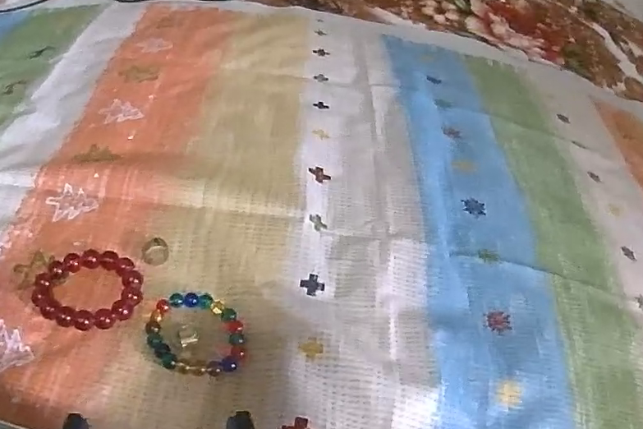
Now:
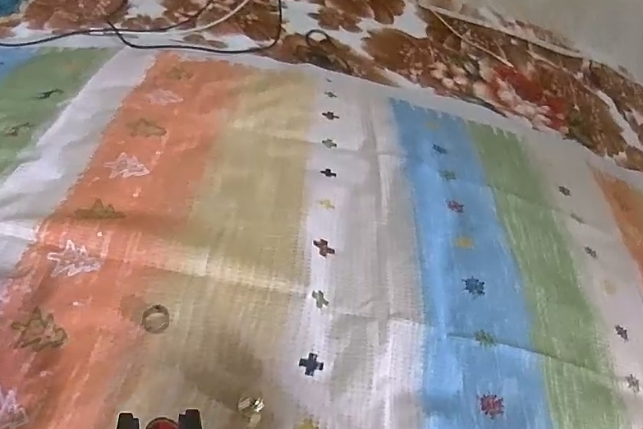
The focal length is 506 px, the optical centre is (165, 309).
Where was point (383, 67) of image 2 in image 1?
[373, 6]
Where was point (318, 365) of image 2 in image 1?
[319, 285]
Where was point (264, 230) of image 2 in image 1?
[259, 161]
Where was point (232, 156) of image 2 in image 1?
[227, 94]
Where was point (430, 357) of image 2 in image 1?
[433, 274]
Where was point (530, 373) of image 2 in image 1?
[537, 290]
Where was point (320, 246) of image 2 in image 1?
[316, 173]
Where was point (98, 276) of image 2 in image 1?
[98, 215]
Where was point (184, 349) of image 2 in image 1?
[185, 277]
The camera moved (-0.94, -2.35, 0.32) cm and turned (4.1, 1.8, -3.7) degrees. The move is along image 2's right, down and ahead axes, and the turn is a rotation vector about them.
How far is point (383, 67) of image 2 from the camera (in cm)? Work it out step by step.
Match in image 1: (373, 6)
Lens distortion: too large to triangulate
Depth by eye ≈ 63.6 cm
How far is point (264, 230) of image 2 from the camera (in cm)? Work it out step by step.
Match in image 1: (259, 161)
Lens distortion: too large to triangulate
Depth by eye ≈ 40.5 cm
